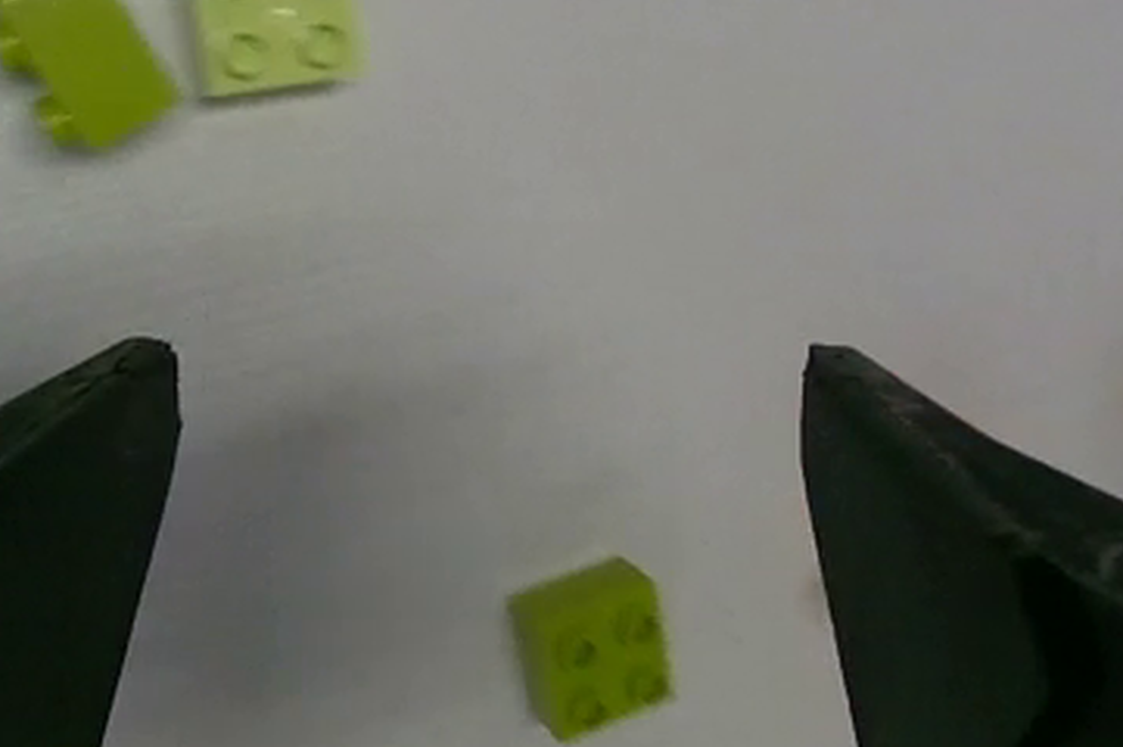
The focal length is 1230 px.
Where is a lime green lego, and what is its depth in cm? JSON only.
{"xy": [589, 627], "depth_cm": 28.7}
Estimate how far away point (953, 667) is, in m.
0.096
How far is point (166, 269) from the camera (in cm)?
25.7
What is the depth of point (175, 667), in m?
0.268
